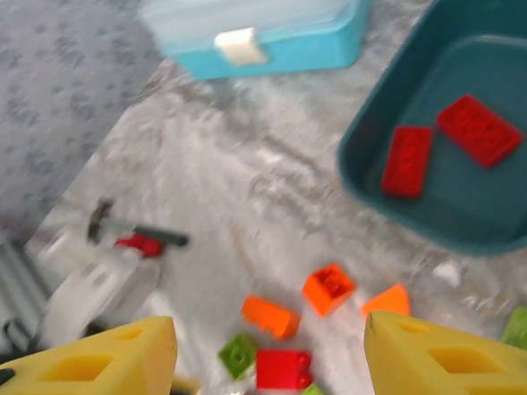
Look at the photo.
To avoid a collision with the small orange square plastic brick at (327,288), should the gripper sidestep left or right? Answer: left
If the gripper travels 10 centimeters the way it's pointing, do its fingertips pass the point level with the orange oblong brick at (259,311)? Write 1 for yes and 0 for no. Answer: 0
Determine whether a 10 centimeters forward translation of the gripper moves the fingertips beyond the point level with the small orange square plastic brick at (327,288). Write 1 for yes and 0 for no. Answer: 0
